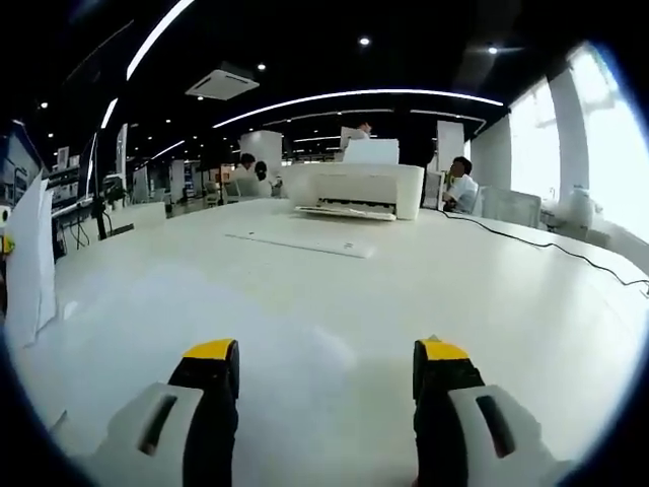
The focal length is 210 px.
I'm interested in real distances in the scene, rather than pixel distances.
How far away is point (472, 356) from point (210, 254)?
13.82 inches

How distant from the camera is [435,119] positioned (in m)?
4.203

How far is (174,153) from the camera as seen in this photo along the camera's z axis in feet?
13.675

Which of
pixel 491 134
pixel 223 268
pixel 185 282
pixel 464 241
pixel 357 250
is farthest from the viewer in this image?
pixel 491 134

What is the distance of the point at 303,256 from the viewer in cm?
30.3

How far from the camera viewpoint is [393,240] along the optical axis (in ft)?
1.232

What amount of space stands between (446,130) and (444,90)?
1.852 m

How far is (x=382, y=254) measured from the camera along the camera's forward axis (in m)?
0.309

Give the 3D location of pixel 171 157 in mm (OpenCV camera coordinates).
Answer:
(-4003, -2338, 4179)

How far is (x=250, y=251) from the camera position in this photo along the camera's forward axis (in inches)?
12.66

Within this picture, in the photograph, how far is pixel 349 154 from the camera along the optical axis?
822 millimetres

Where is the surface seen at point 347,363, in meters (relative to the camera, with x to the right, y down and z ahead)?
(0.014, 0.071, 0.117)

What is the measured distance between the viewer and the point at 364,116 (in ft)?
15.646

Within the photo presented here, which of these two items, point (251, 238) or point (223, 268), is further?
point (251, 238)

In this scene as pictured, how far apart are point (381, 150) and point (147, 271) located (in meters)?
0.845

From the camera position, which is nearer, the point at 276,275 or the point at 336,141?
the point at 276,275

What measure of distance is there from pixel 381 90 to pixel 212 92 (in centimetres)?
298.0

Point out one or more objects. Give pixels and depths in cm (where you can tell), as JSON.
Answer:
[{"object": "white printer", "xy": [355, 190], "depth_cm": 59.8}, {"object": "flat white sheet", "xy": [304, 244], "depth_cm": 35.1}, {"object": "black cable", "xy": [527, 244]}, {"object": "table", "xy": [335, 304], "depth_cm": 18.4}]
